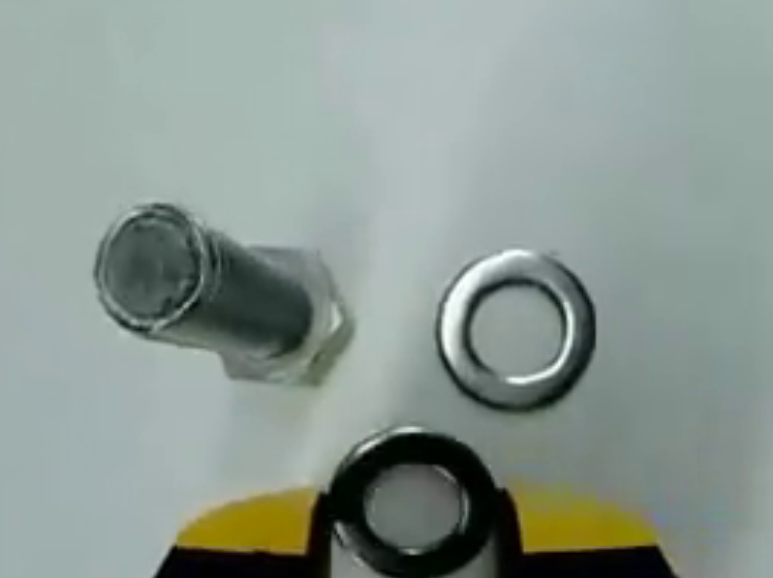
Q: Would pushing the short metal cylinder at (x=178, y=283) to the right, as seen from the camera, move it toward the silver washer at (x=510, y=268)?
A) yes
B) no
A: A) yes
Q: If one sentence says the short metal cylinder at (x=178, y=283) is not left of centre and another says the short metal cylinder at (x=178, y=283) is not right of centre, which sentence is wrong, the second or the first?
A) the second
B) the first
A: B) the first
